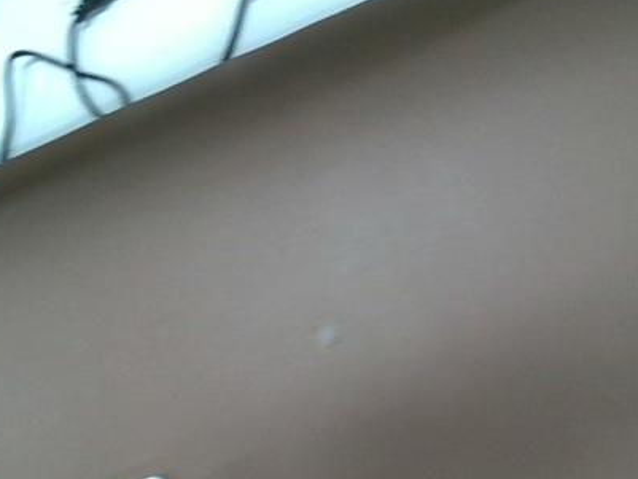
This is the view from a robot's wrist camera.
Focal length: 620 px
Camera-to-spot at column 603, row 67 range? 58.0 centimetres
Camera-to-spot at column 250, row 209 range? 61.1 centimetres
Camera-to-spot at column 435, row 428 range? 57.3 centimetres
Camera-to-spot at column 422, row 255 range? 58.7 centimetres
Camera-to-spot at column 88, row 280 range? 62.7 centimetres
Camera-to-spot at column 546, row 346 range? 56.6 centimetres
Can you estimate how far the spot at column 88, row 280 is from the spot at column 546, row 346? 45.4 centimetres
Estimate depth: the spot at column 411, row 330. 58.3 centimetres
